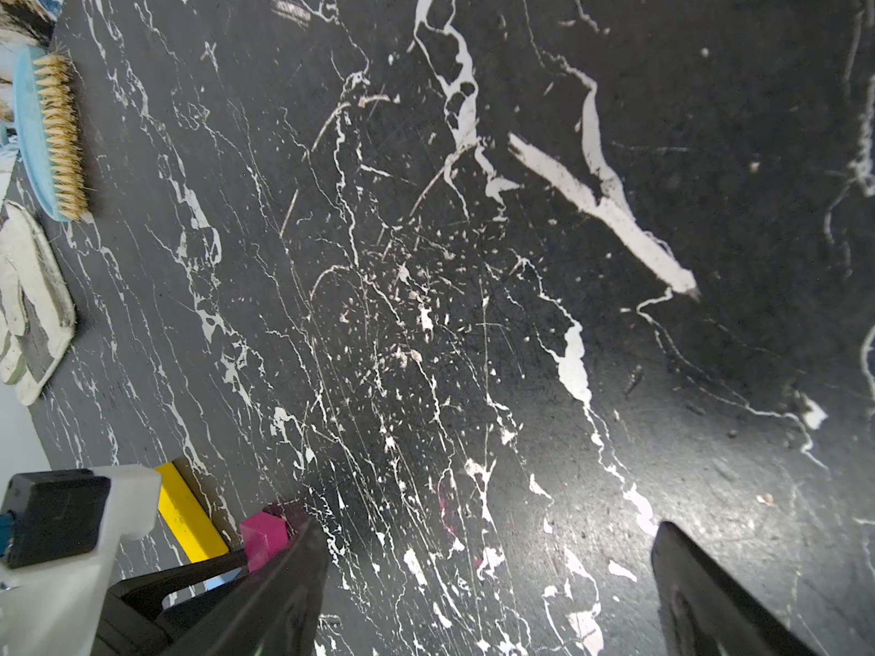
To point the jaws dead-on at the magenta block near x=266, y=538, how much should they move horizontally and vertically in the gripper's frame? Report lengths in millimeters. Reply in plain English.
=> In gripper coordinates, pointing the fingers straight at the magenta block near x=266, y=538 calls for a shift of 149 mm left and 134 mm down.
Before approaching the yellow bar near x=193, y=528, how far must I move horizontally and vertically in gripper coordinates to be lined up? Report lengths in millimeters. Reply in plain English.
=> The alignment correction needed for the yellow bar near x=193, y=528 in the end effector's frame is 235 mm left and 171 mm down.
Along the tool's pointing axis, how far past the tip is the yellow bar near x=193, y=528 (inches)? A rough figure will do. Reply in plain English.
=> To be level with the yellow bar near x=193, y=528, the gripper must still advance 5 in.
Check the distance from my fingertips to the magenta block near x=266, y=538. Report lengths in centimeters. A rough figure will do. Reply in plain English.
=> The straight-line distance between the gripper tips and the magenta block near x=266, y=538 is 22 cm.
